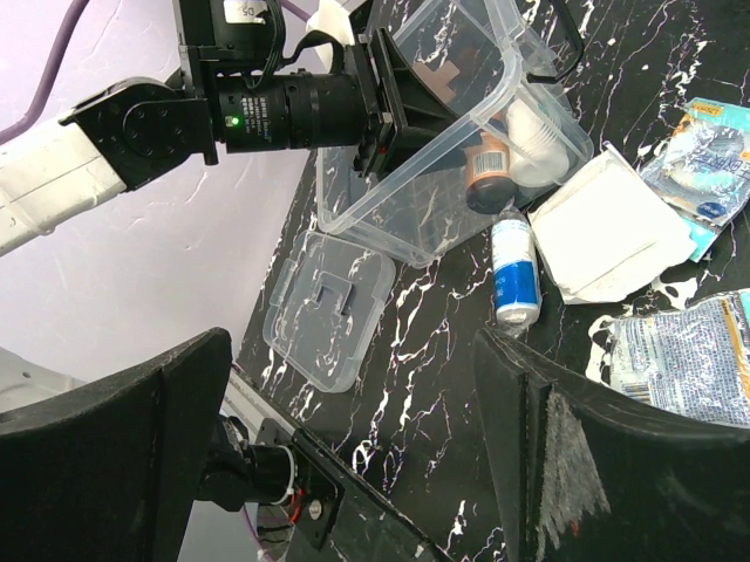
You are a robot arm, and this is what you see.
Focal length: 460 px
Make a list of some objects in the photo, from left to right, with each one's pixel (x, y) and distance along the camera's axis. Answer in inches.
- clear plastic lid: [328, 299], 23.7 in
- white plastic bottle: [518, 297], 13.6 in
- white plastic bottle: [527, 132], 12.9 in
- white folded cloth: [605, 235], 12.7 in
- blue plastic packet: [693, 362], 10.3 in
- blue plastic packet: [703, 171], 11.3 in

